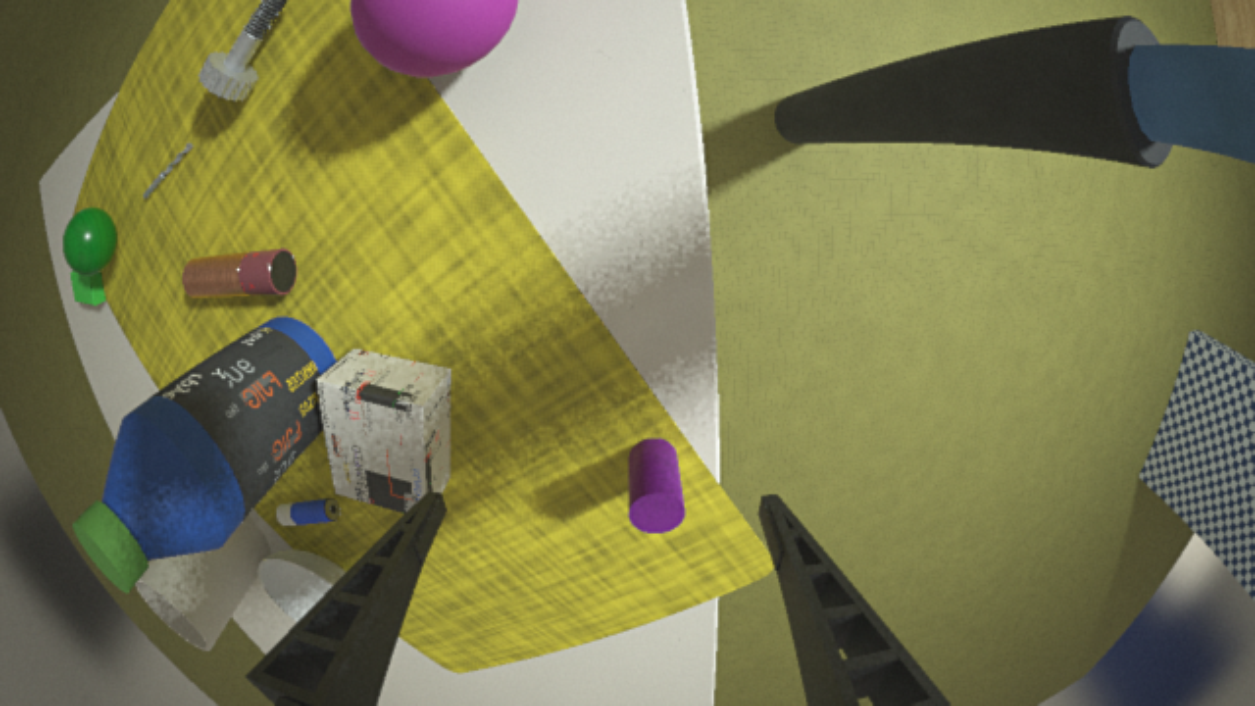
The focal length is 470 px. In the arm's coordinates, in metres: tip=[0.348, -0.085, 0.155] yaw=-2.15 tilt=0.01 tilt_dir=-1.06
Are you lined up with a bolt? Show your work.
Bolt: at (232, 69)
Where the gripper would land: (609, 380)
Offset right in the image ≈ -0.159 m
Offset up in the image ≈ 0.155 m
Image right, in the arm's axes = (cos(yaw), sin(yaw)) = (cos(-2.15), sin(-2.15)) = (-0.547, -0.837)
Image up, in the arm's axes = (-sin(yaw), cos(yaw)) = (0.837, -0.547)
Move = offset right * image right + offset up * image up = -0.159 * (-0.547, -0.837) + 0.155 * (0.837, -0.547) = (0.217, 0.048) m
New position = tip + move = (0.348, -0.085) + (0.217, 0.048) = (0.565, -0.037) m
Length of the move = sqrt(0.217^2 + 0.048^2) = 0.222 m
Lined up (within 0.02 m)? 0.222 >= 0.02, so no
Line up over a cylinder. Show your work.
Cylinder: at (655, 487)
Where the gripper would land: (609, 380)
Offset right in the image ≈ 0.019 m
Offset up in the image ≈ -0.029 m
Image right, in the arm's axes = (cos(yaw), sin(yaw)) = (cos(-2.15), sin(-2.15)) = (-0.547, -0.837)
Image up, in the arm's axes = (-sin(yaw), cos(yaw)) = (0.837, -0.547)
Move = offset right * image right + offset up * image up = 0.019 * (-0.547, -0.837) + (-0.029) * (0.837, -0.547) = (-0.035, 0.000) m
New position = tip + move = (0.348, -0.085) + (-0.035, 0.000) = (0.313, -0.085) m
Length of the move = sqrt((-0.035)^2 + 0.000^2) = 0.035 m
Lined up before the move (within 0.02 m)? 0.035 >= 0.02, so no
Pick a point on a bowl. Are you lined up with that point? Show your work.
Bowl: at (297, 583)
Where the gripper would land: (609, 380)
Offset right in the image ≈ -0.245 m
Offset up in the image ≈ -0.170 m
Image right, in the arm's axes = (cos(yaw), sin(yaw)) = (cos(-2.15), sin(-2.15)) = (-0.547, -0.837)
Image up, in the arm's axes = (-sin(yaw), cos(yaw)) = (0.837, -0.547)
Move = offset right * image right + offset up * image up = -0.245 * (-0.547, -0.837) + (-0.170) * (0.837, -0.547) = (-0.008, 0.298) m
New position = tip + move = (0.348, -0.085) + (-0.008, 0.298) = (0.340, 0.213) m
Length of the move = sqrt((-0.008)^2 + 0.298^2) = 0.298 m
Lined up (within 0.02 m)? 0.298 >= 0.02, so no
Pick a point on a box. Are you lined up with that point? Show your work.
Box: at (387, 428)
Where the gripper would land: (609, 380)
Offset right in the image ≈ -0.089 m
Offset up in the image ≈ -0.004 m
Image right, in the arm's axes = (cos(yaw), sin(yaw)) = (cos(-2.15), sin(-2.15)) = (-0.547, -0.837)
Image up, in the arm's axes = (-sin(yaw), cos(yaw)) = (0.837, -0.547)
Move = offset right * image right + offset up * image up = -0.089 * (-0.547, -0.837) + (-0.004) * (0.837, -0.547) = (0.045, 0.077) m
New position = tip + move = (0.348, -0.085) + (0.045, 0.077) = (0.393, -0.008) m
Length of the move = sqrt(0.045^2 + 0.077^2) = 0.089 m
Lined up (within 0.02 m)? 0.089 >= 0.02, so no
